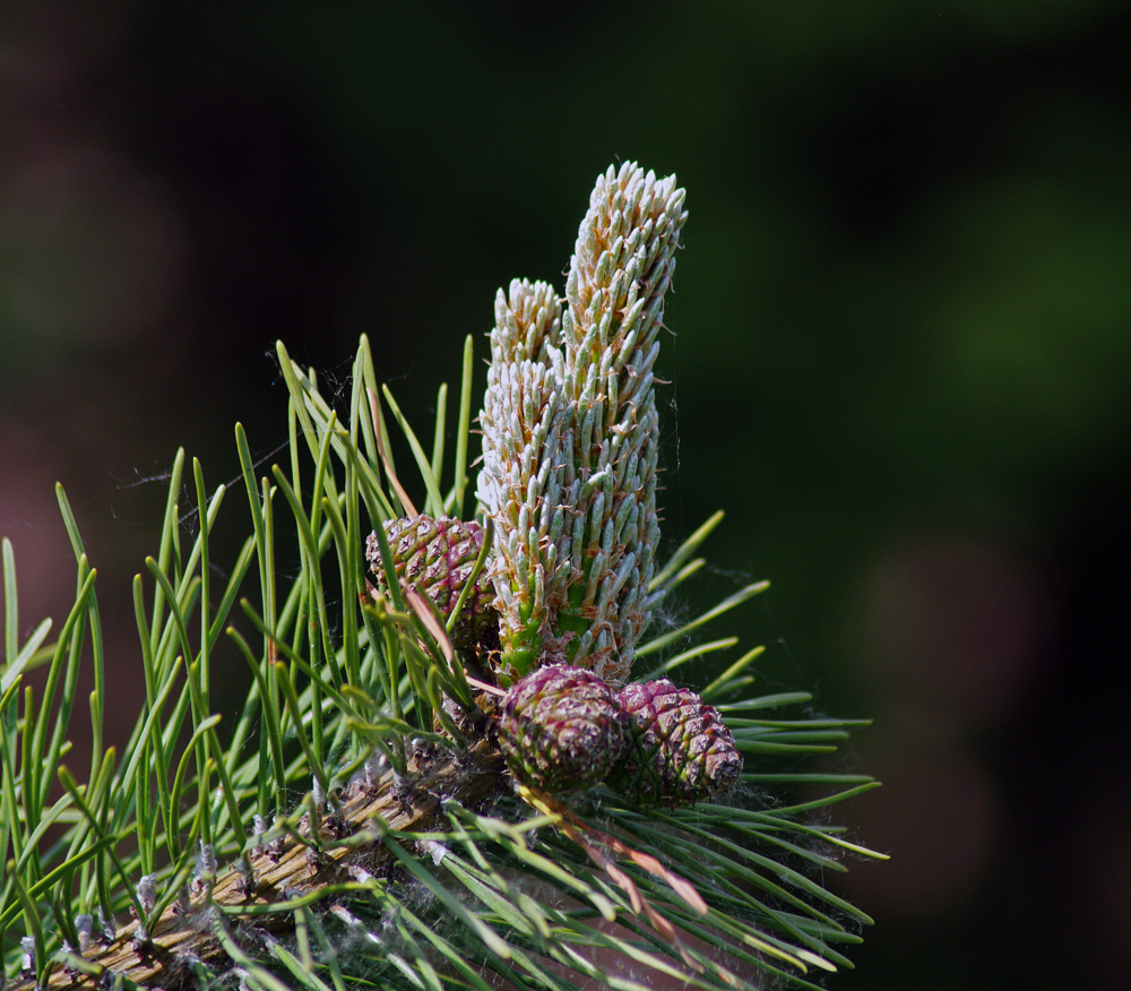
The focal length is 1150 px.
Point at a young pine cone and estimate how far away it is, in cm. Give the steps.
Position in the image: (439, 569)
Edges: (390, 519), (494, 625)
Span in the image = sqrt((494 - 390)^2 + (625 - 519)^2) = 148 px
Actual span ≈ 2.1 cm
Distance = focal length * actual span / span in the image = 1150 * 2.1 / 148 = 16.3 cm
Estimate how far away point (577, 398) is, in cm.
16.1
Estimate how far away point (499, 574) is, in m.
0.16
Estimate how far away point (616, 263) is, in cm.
16.1
